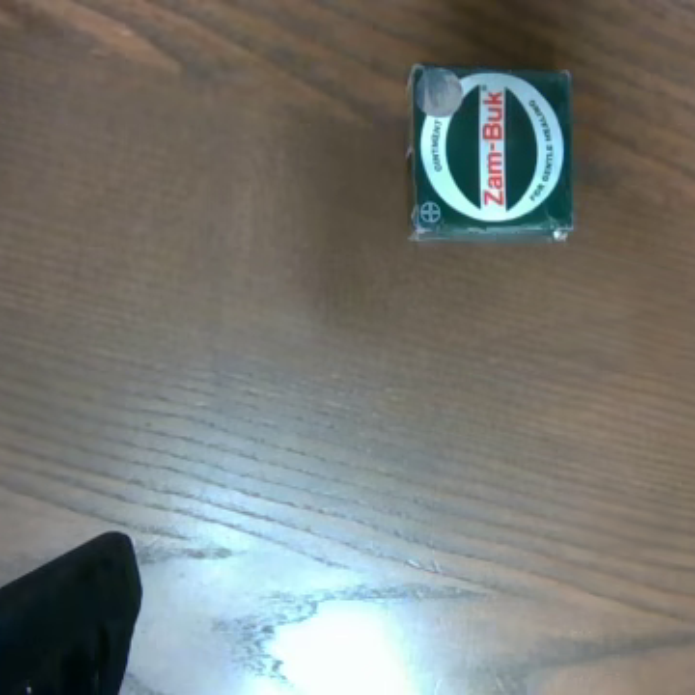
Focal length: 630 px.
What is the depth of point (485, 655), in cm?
27.4
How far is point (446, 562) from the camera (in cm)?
26.9
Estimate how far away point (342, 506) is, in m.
0.262
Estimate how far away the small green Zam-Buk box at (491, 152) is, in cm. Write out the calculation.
True size ≈ 6.4 cm
Opposite edges: (491, 70), (491, 240)
Size in the image = 240 - 70 = 170 px
Distance = focal length × true size / size in the image = 630 × 6.4 / 170 = 23.7 cm
